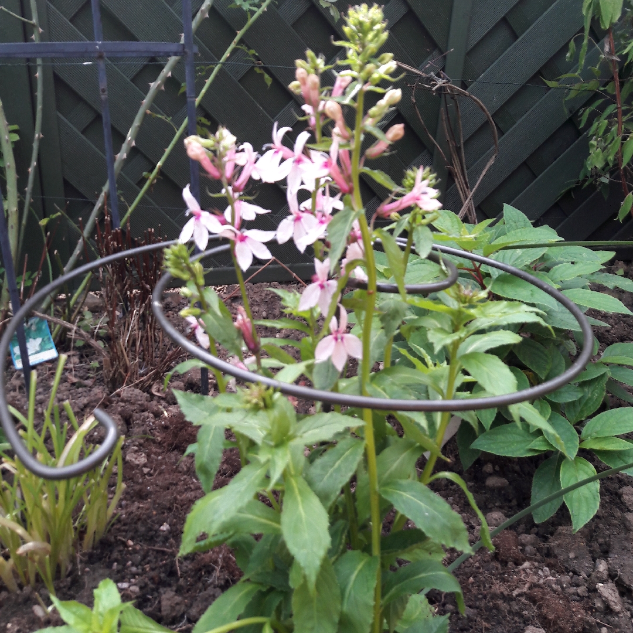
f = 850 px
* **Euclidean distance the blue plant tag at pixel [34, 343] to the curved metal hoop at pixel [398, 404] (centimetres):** 60.7
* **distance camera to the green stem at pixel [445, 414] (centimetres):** 59.0
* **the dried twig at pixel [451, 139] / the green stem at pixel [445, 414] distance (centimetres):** 69.0
